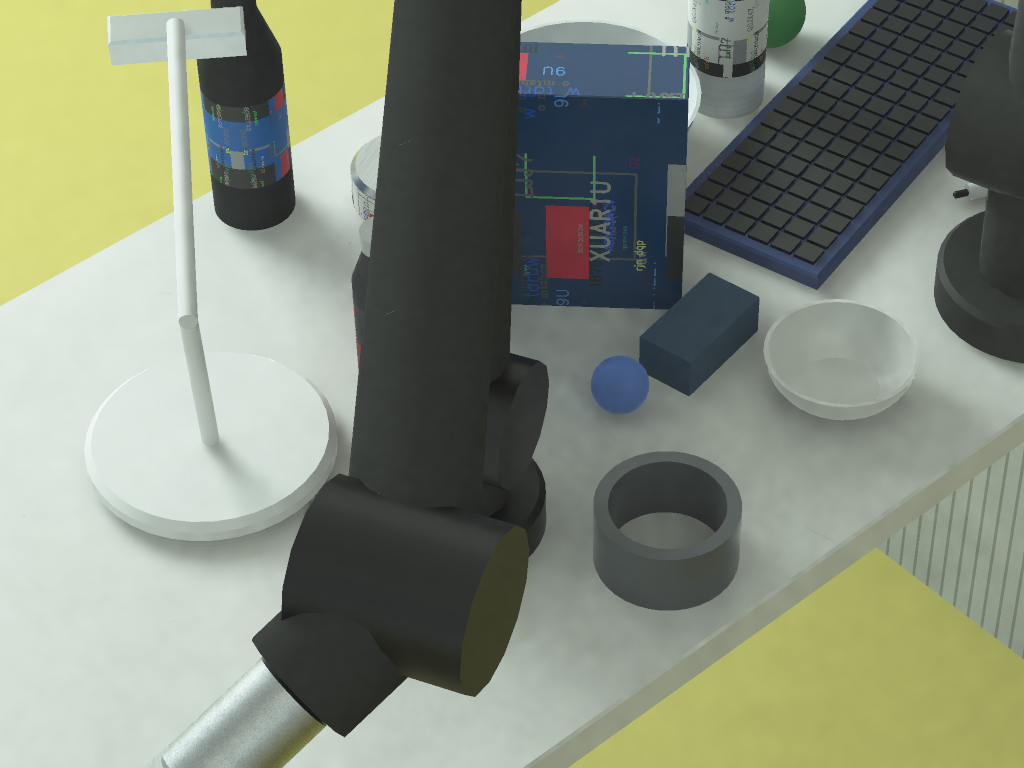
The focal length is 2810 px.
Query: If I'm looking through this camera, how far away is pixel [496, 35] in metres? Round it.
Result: 1.4 m
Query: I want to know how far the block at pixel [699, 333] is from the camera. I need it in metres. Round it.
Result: 1.9 m
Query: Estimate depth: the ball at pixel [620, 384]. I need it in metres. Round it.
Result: 1.9 m
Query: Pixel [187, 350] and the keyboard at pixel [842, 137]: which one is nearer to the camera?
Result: Pixel [187, 350]
